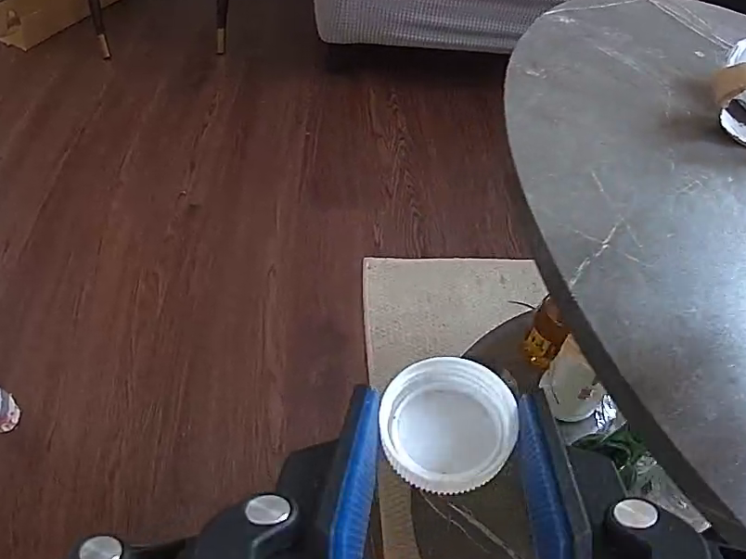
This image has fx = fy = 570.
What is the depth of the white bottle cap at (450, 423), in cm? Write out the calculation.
Real size ≈ 3.2 cm
Opposite edges: (450, 356), (450, 495)
Size in the image = 495 − 356 = 139 px
Depth = focal length × real size ÷ size in the image = 570 × 3.2 ÷ 139 = 13.1 cm
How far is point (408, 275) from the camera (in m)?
0.835
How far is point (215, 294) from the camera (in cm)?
75.5
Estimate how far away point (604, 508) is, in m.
0.082
